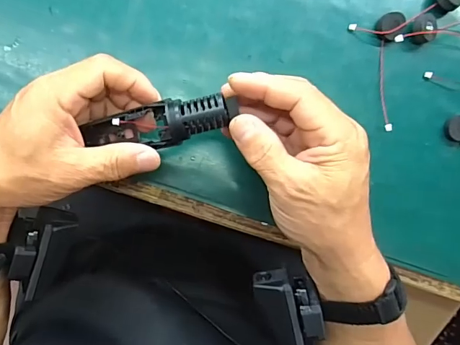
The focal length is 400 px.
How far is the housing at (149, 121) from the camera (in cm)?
28.3
